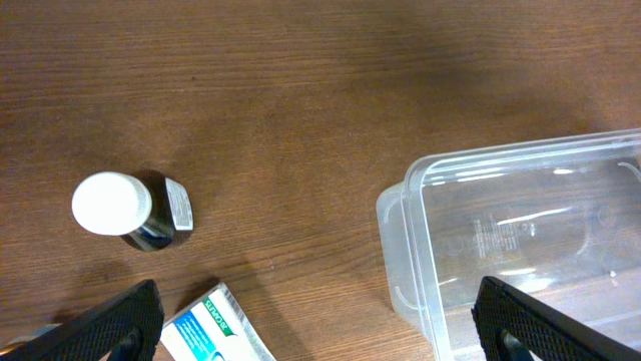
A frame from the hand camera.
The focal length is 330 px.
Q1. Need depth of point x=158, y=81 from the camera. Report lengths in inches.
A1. It's 10.8 inches away.

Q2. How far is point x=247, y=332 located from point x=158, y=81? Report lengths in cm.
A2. Estimated: 21.6 centimeters.

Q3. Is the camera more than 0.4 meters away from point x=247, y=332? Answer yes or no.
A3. no

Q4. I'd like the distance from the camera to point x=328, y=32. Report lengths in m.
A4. Looks like 0.306 meters.

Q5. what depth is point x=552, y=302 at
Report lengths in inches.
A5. Estimated at 11.8 inches.

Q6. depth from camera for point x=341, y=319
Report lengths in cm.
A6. 26.8 centimeters.

